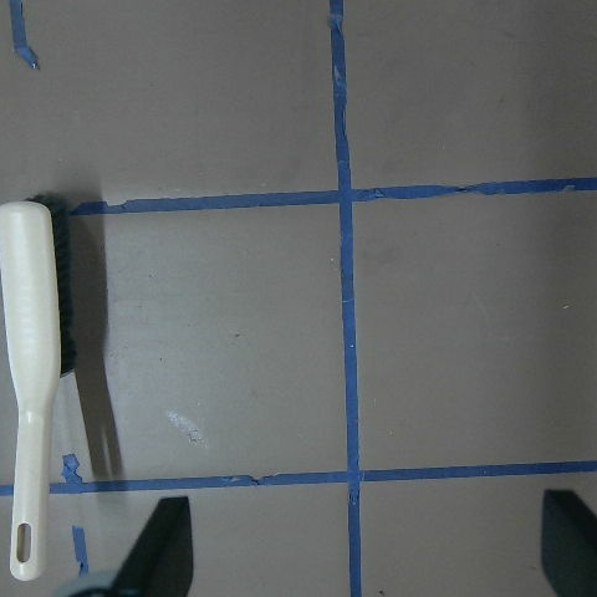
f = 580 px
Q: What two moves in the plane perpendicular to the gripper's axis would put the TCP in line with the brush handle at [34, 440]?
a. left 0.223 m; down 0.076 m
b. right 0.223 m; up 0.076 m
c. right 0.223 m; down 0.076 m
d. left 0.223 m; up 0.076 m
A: a.
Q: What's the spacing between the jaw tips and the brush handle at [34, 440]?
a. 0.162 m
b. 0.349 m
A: b.
